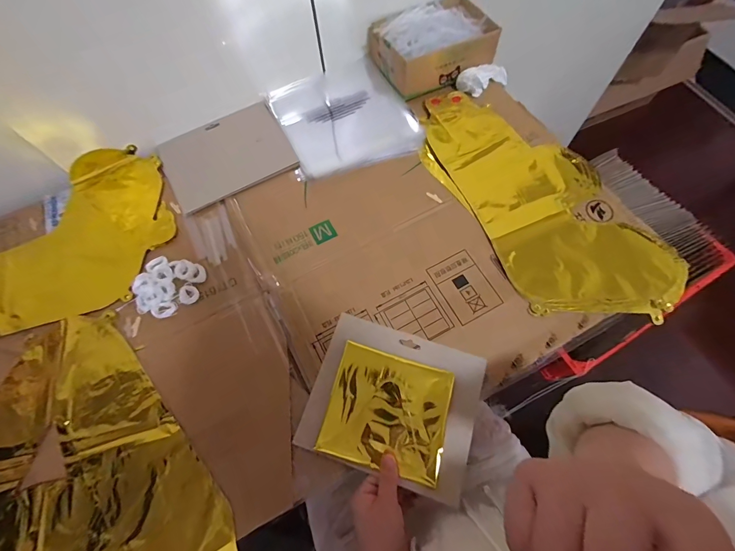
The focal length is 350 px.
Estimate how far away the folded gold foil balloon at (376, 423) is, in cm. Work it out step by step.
Edge pixels: (329, 395), (445, 431)
Actual size ≈ 14.2 cm
Apparent size = √((445 - 329)² + (431 - 395)²) = 121 px
Distance = focal length × actual size / apparent size = 350 × 14.2 / 121 = 41.1 cm
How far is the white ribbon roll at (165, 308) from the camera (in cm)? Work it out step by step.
Edge pixels: (150, 313), (178, 306)
Actual size ≈ 3.8 cm
Apparent size = √((178 - 150)² + (313 - 306)²) = 29 px
Distance = focal length × actual size / apparent size = 350 × 3.8 / 29 = 45.9 cm
